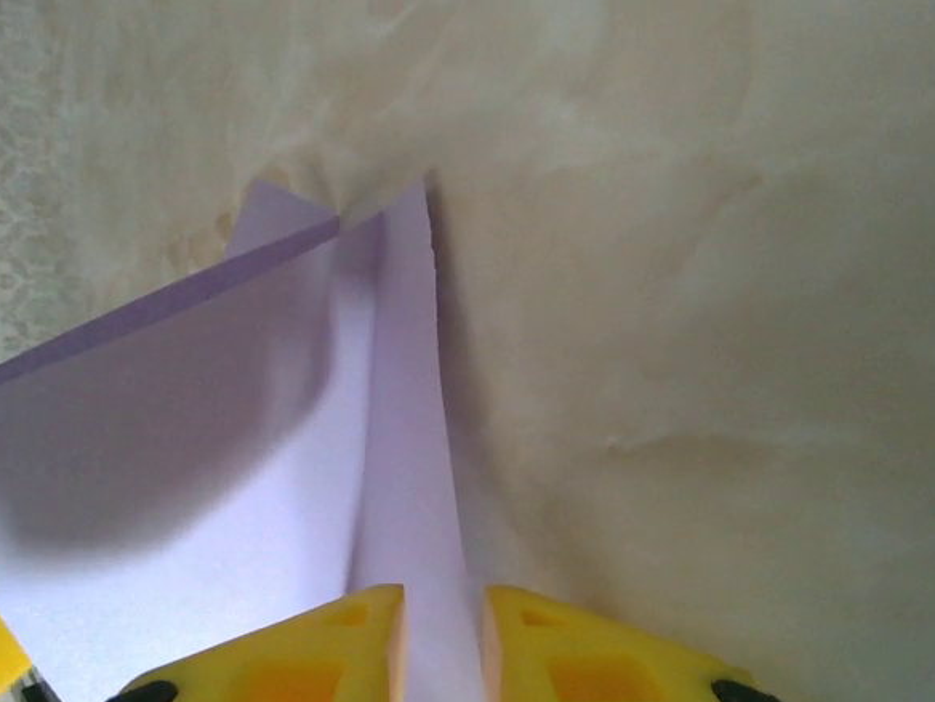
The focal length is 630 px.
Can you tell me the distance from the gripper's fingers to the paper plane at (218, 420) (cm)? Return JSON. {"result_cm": 5.2}
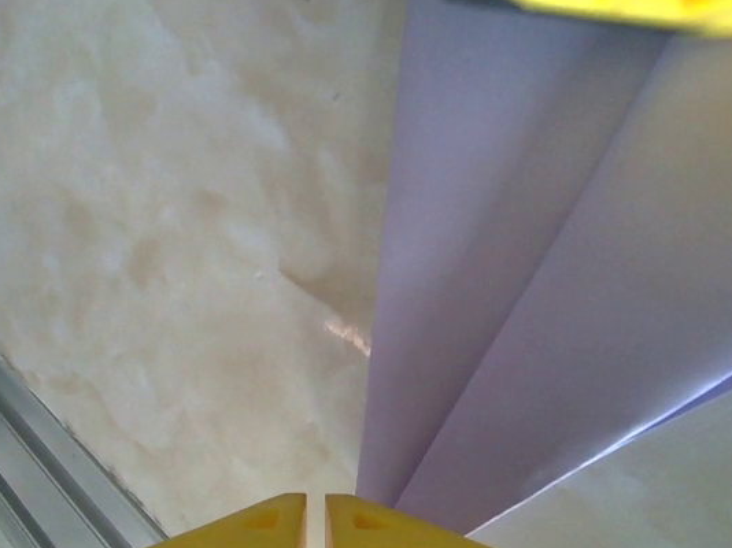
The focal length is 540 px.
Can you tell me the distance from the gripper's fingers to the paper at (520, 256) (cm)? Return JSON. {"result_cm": 5.8}
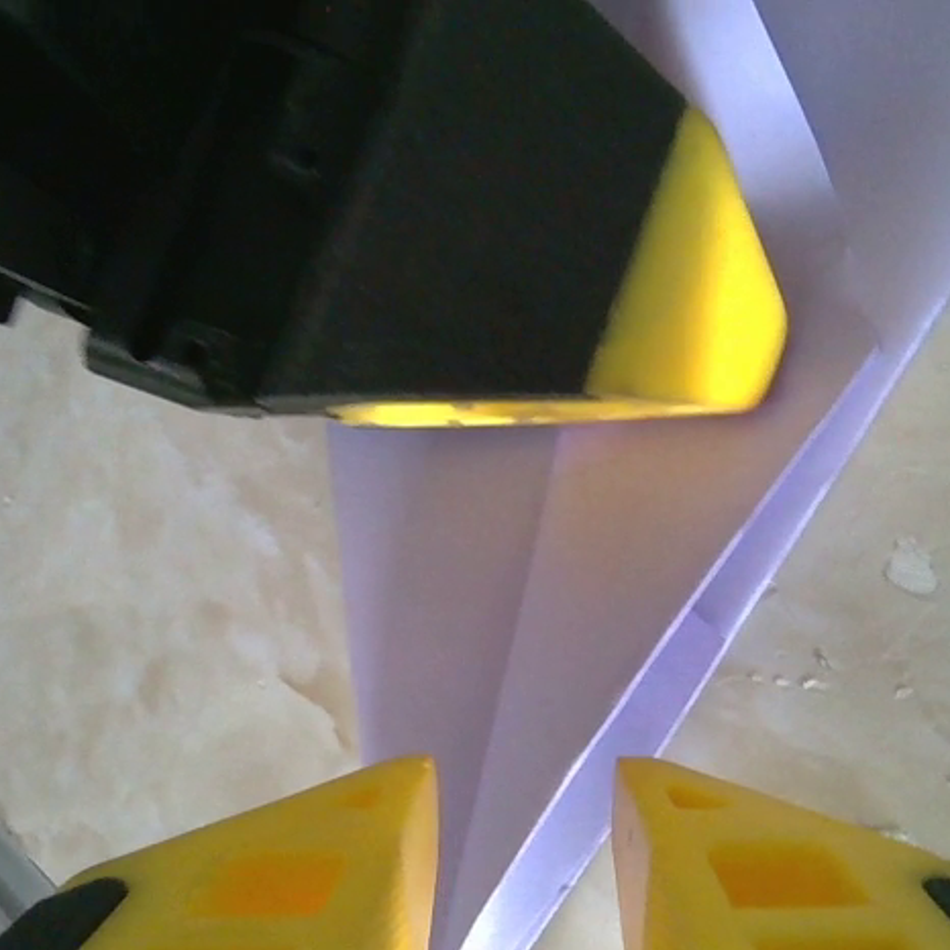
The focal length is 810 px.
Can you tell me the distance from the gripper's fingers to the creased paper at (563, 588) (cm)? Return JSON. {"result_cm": 5.0}
